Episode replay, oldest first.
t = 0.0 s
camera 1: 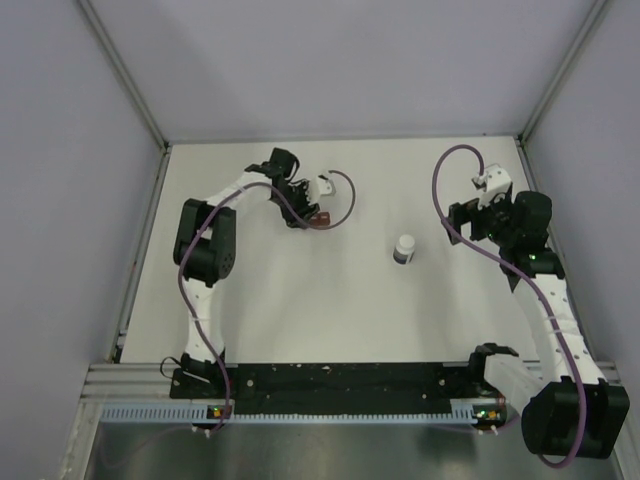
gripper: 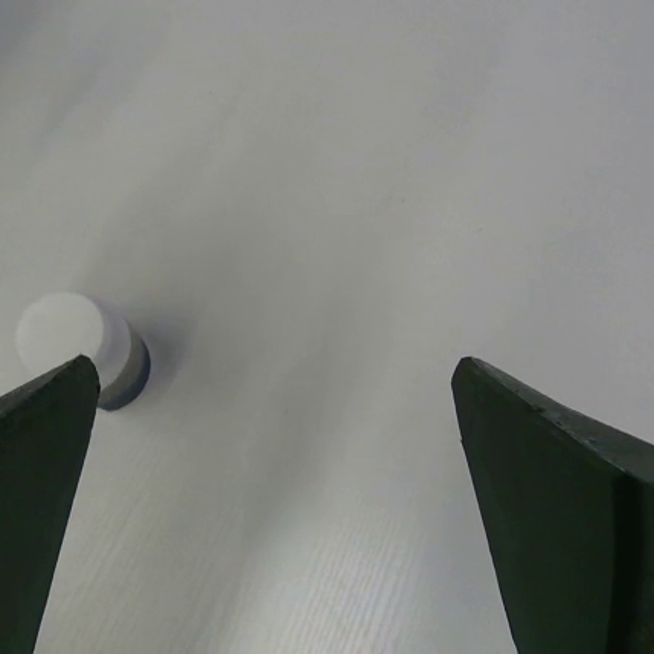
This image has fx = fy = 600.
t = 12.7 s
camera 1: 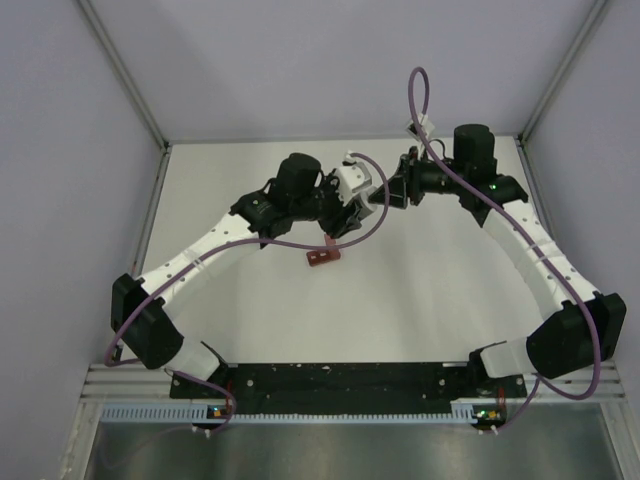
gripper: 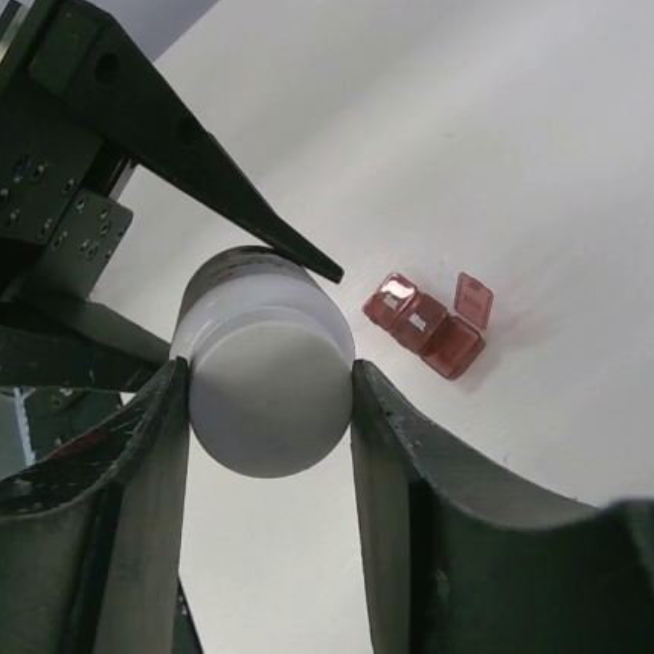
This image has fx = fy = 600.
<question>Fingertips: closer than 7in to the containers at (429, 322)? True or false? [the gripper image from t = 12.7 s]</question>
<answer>False.</answer>
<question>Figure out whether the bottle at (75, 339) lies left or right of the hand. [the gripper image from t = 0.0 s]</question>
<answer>Left.</answer>
